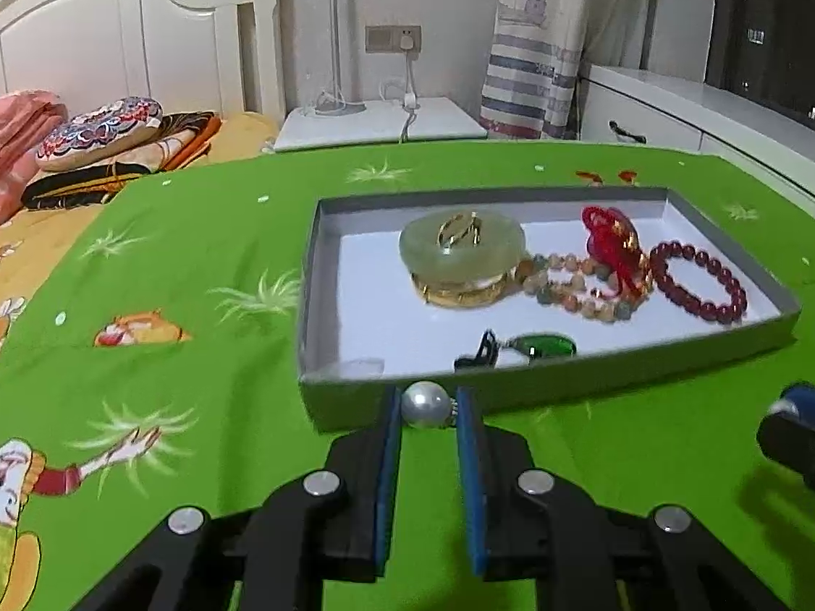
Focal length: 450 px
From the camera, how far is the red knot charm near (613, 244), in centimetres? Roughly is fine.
about 26 centimetres
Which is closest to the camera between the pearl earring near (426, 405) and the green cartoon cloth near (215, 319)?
the pearl earring
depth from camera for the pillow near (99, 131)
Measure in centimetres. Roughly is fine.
about 78 centimetres
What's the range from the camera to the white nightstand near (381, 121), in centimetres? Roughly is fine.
about 112 centimetres
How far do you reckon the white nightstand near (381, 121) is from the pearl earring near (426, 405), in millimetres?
about 1115 millimetres
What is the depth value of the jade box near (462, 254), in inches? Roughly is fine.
about 10 inches
